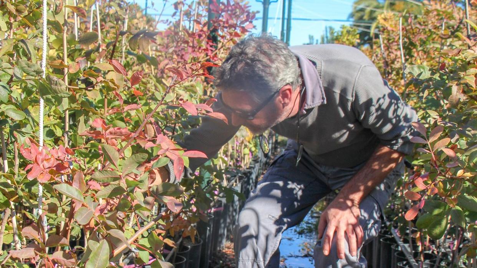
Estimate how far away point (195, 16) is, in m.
3.234
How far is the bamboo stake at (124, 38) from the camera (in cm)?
244.7
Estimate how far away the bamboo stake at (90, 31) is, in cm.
205.1
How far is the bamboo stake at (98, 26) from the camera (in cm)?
202.0
